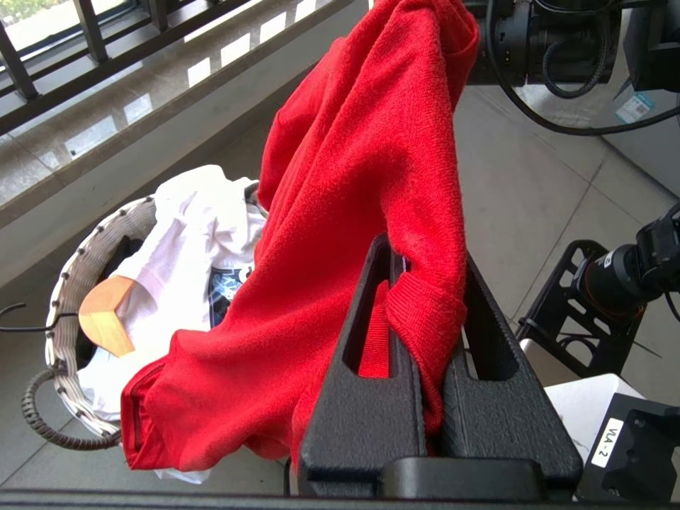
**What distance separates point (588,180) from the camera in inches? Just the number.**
56.6

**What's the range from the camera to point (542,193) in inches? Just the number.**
53.8

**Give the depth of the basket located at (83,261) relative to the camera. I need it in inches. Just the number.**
27.1

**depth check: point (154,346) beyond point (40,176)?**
no

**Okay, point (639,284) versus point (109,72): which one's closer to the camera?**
point (639,284)

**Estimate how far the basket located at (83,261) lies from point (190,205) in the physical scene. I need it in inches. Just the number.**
6.5

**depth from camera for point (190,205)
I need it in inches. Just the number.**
28.4

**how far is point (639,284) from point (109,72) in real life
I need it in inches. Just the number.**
36.0

